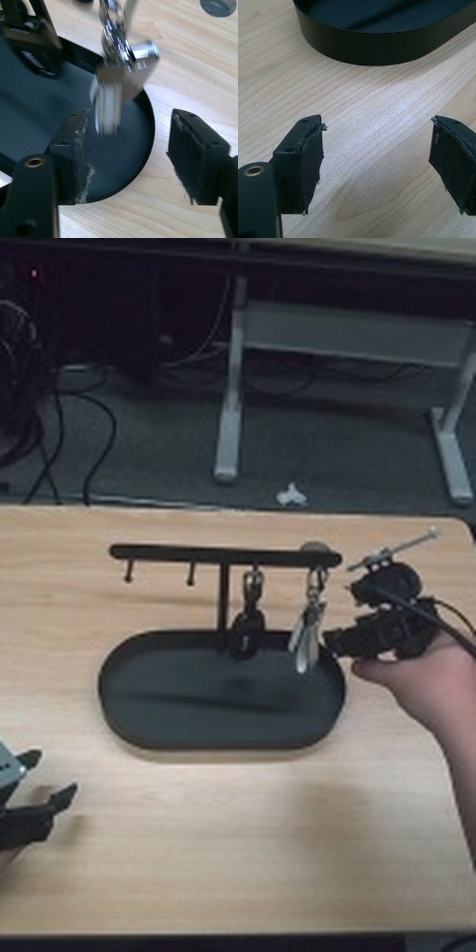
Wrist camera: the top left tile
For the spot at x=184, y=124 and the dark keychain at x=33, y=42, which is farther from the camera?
The dark keychain at x=33, y=42
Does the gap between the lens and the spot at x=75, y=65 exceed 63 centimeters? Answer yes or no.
No
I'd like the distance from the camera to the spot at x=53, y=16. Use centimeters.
28.5 centimeters
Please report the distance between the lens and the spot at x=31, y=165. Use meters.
0.068 meters
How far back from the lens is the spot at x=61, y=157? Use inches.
2.9 inches
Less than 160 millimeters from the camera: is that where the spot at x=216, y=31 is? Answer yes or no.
No
